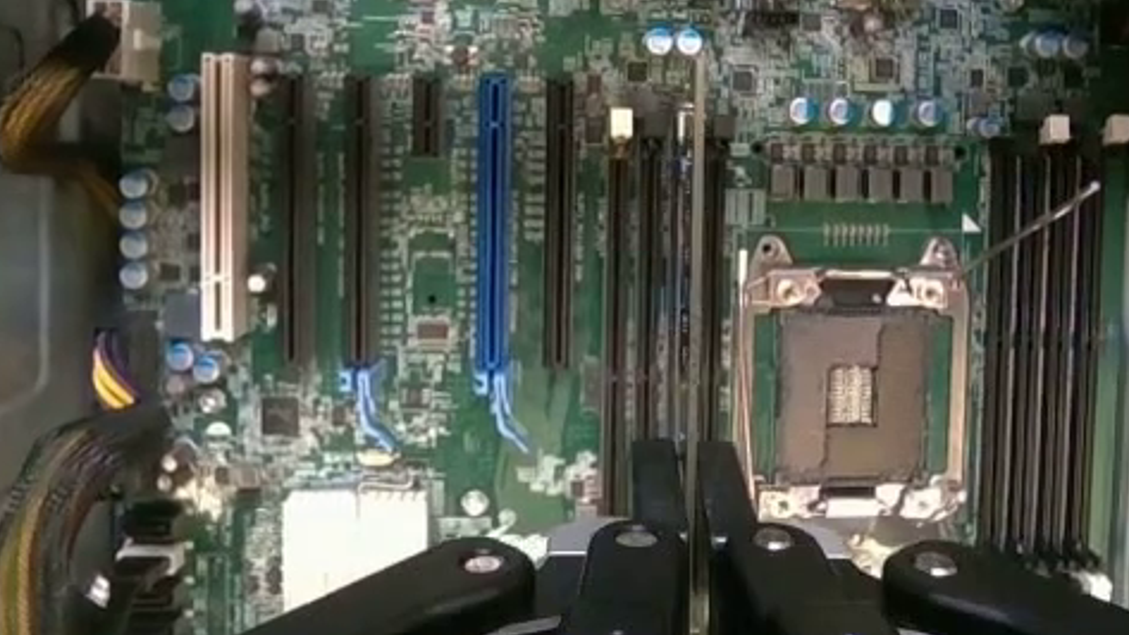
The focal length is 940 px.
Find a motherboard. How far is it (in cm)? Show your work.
Pixel: (426, 321)
Edge pixels: (124, 294), (1121, 221)
Apparent size = √((1121 − 124)² + (294 − 221)²) = 1000 px
Physical size ≈ 32.0 cm
Distance = focal length × physical size ÷ apparent size = 940 × 32.0 ÷ 1000 = 30.1 cm
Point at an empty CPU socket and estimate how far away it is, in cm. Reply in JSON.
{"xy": [853, 392], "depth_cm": 30.3}
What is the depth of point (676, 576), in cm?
10.0
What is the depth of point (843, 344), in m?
0.302
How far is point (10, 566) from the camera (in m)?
0.209
